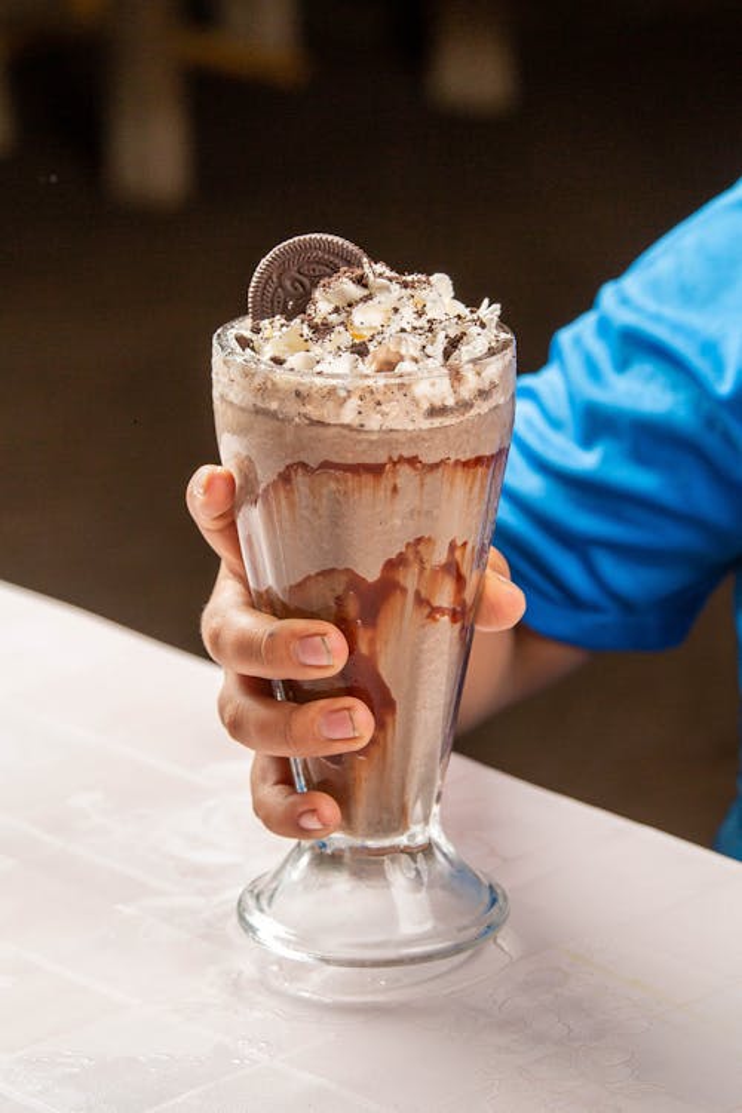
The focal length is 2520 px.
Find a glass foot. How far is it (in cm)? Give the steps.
Pixel: (371, 905)
Opposite edges: (238, 905), (505, 903)
Size in pixels = sqrt((505 - 238)**2 + (905 - 903)**2) = 267 px
Physical size ~ 8.1 cm
Depth = focal length * physical size / size in pixels = 2520 * 8.1 / 267 = 76.4 cm
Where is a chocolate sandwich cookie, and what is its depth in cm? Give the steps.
Pixel: (297, 273)
Opposite edges: (248, 306), (349, 241)
Size in pixels = sqrt((349 - 248)**2 + (306 - 241)**2) = 120 px
Physical size ~ 3.6 cm
Depth = focal length * physical size / size in pixels = 2520 * 3.6 / 120 = 75.6 cm
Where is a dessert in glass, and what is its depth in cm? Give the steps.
Pixel: (380, 569)
Opposite edges: (362, 254), (380, 960)
Size in pixels = sqrt((380 - 362)**2 + (960 - 254)**2) = 706 px
Physical size ~ 20.9 cm
Depth = focal length * physical size / size in pixels = 2520 * 20.9 / 706 = 74.6 cm
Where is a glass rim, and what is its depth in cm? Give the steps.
Pixel: (352, 380)
Opposite edges: (215, 347), (512, 353)
Size in pixels = sqrt((512 - 215)**2 + (353 - 347)**2) = 297 px
Physical size ~ 8.7 cm
Depth = focal length * physical size / size in pixels = 2520 * 8.7 / 297 = 73.8 cm
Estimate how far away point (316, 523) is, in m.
0.731
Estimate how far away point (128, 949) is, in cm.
74.6
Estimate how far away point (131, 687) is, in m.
0.918
